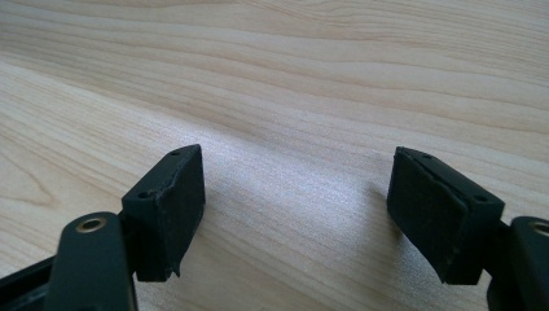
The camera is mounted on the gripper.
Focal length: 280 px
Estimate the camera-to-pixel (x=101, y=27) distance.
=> 0.151m
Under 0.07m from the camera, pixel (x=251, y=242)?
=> nope
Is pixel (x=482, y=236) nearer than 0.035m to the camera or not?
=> nope
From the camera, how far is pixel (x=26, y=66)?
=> 0.137m
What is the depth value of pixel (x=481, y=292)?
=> 0.083m
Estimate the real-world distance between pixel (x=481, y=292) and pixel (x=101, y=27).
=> 0.201m
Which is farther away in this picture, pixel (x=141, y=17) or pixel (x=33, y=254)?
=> pixel (x=141, y=17)
